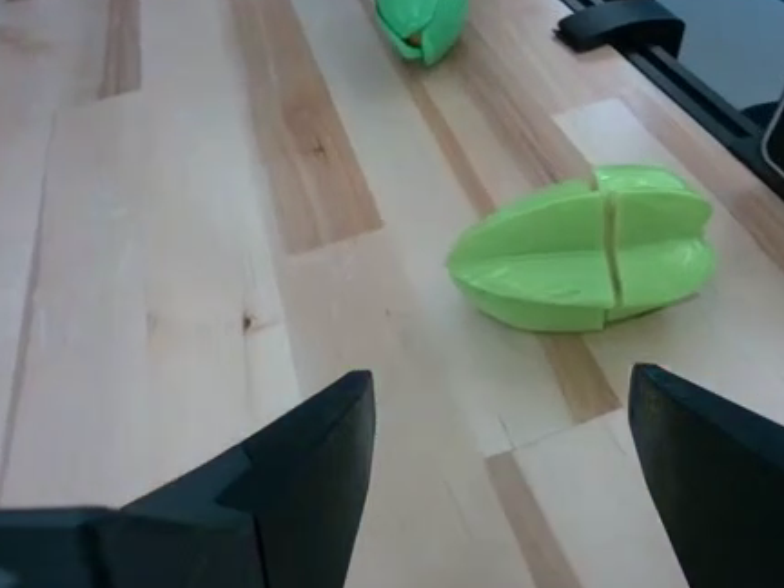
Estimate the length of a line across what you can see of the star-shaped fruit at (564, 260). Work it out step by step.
Real size ≈ 7.6 cm
Endpoints: (468, 294), (711, 209)
Size in the image = √((711 - 468)² + (294 - 209)²) = 257 px
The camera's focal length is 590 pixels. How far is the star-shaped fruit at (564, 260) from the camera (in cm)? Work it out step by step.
Distance = focal length × real size / size in the image = 590 × 7.6 / 257 = 17.4 cm
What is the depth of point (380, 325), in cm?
20.0
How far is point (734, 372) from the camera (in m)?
0.180
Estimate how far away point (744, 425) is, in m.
0.078
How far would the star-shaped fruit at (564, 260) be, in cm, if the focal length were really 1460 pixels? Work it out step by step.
Distance = focal length × real size / size in the image = 1460 × 7.6 / 257 = 43.2 cm
